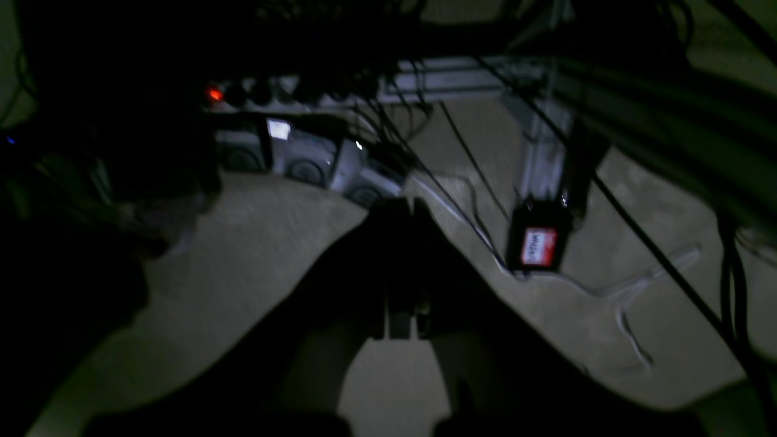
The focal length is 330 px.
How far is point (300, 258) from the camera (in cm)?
82.3
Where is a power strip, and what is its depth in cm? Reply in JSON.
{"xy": [291, 98], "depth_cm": 49.5}
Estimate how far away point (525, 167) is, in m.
0.565
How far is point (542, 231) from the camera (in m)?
0.591
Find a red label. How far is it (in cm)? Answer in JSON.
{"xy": [539, 243], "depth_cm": 60.3}
